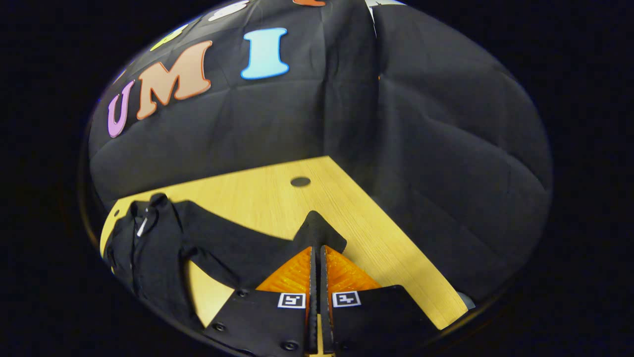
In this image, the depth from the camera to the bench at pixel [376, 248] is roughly 27.1 centimeters.
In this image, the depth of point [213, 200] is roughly 38.0 centimeters.
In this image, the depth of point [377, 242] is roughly 28.1 centimeters.
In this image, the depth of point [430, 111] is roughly 49.1 centimeters.
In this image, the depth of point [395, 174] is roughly 80.1 centimeters.
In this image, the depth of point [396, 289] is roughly 6.0 centimeters.
